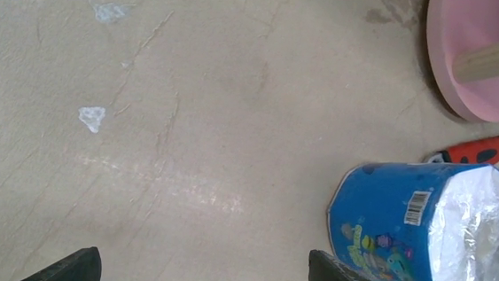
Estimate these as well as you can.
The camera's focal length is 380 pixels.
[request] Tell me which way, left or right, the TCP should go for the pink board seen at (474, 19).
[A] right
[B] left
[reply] [A] right
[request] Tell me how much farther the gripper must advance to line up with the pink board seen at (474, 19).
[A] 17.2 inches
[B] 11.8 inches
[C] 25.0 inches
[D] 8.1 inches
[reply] [B] 11.8 inches
